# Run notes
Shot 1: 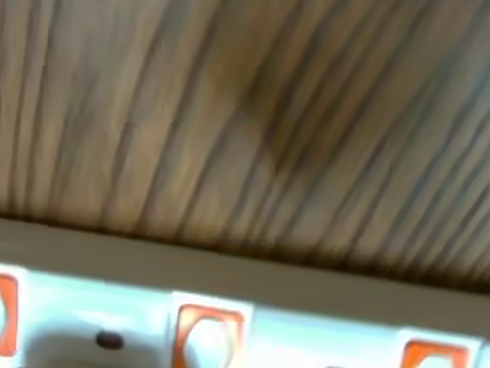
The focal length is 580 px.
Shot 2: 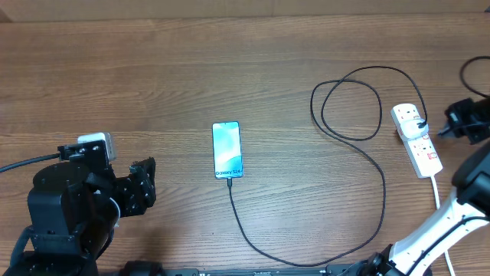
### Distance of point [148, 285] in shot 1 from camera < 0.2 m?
yes

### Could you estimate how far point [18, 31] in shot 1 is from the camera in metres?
That's 0.127 m.

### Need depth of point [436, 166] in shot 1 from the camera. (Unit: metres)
I'd say 0.130 m.

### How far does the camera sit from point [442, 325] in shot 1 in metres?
Approximately 0.134 m.

